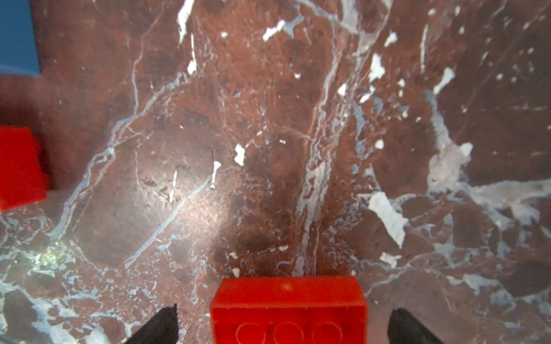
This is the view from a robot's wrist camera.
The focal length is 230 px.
<question>How far from the camera would you say the upturned red brick located at column 289, row 325 is, in cm? Answer in JSON.</question>
<answer>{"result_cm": 9.6}</answer>
<question>What's the camera's distance to point column 205, row 73, in cm? Answer in JSON.</question>
<answer>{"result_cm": 10.5}</answer>
<question>Please tell me the depth of point column 345, row 83 as seen from the camera. Give it in cm. Answer in JSON.</question>
<answer>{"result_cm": 10.1}</answer>
<question>distance from camera to point column 445, row 146, in cm? Answer in JSON.</question>
<answer>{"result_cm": 10.1}</answer>
<question>From the camera's viewpoint, is point column 98, row 291 closer in than point column 166, row 22? Answer in JSON.</question>
<answer>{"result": false}</answer>
<question>How far off is point column 345, row 83 from the upturned red brick located at column 289, row 325, in cm? Answer in JSON.</question>
<answer>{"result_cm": 9.8}</answer>
<question>Estimate, in the real 3D scene, the distance from point column 205, row 73 to point column 98, row 291. Give it in cm. Answer in JSON.</question>
<answer>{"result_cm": 12.2}</answer>
<question>Guess how far point column 313, row 85 is from the lens. Give it in cm. Answer in JSON.</question>
<answer>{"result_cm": 10.3}</answer>
